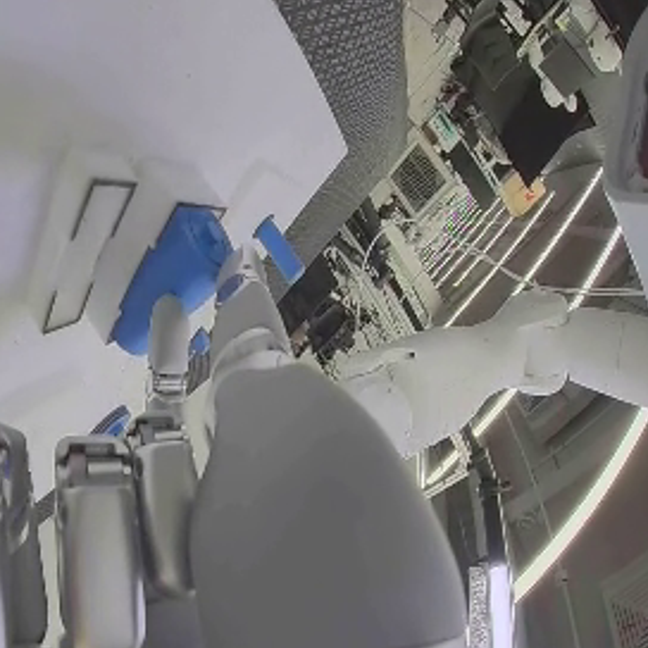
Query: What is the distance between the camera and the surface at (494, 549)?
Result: About 0.618 m.
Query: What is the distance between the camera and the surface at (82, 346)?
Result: About 0.136 m.
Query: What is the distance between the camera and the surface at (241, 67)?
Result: About 0.111 m.
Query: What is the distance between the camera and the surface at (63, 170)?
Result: About 0.069 m.
